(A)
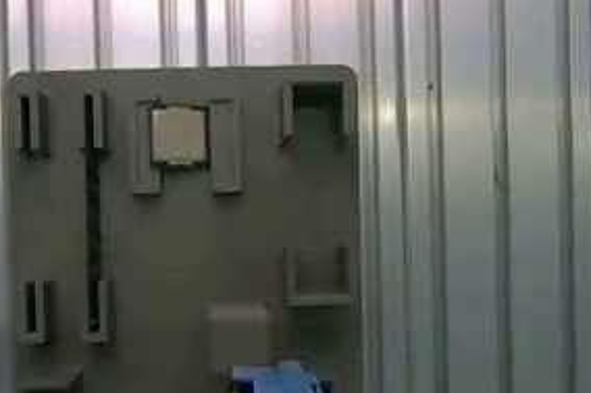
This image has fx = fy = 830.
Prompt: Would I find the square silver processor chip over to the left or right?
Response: left

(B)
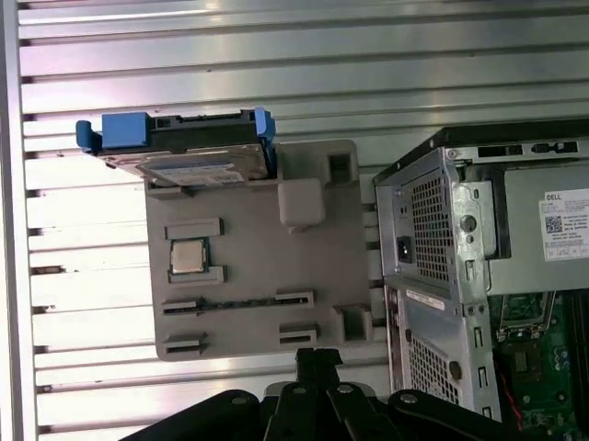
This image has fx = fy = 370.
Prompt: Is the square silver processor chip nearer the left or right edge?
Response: left

